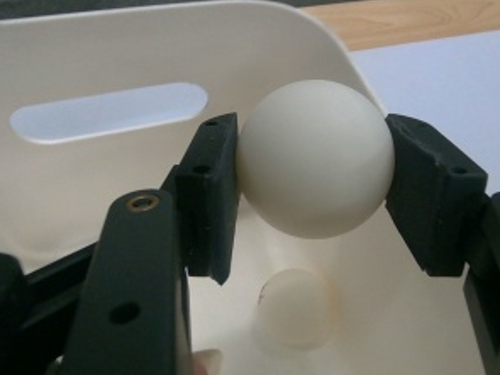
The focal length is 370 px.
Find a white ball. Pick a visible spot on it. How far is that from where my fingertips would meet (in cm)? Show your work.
Where the fingertips would meet: pixel (304, 160), depth ≈ 10.8 cm
White ball: pixel (314, 155), depth ≈ 9.7 cm
Forward = object depth − fingertip depth = 9.7 − 10.8 = -1.1 cm
Right of the fingertips ≈ 0.2 cm
Down from the fingertips ≈ -0.1 cm
Total distance = √(forward² + right² + down²) = √((-1.1)² + 0.2² + (-0.1)²) = 1.1 cm
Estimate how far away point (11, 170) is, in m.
0.176
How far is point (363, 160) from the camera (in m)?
0.099
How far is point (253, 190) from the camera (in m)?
0.103
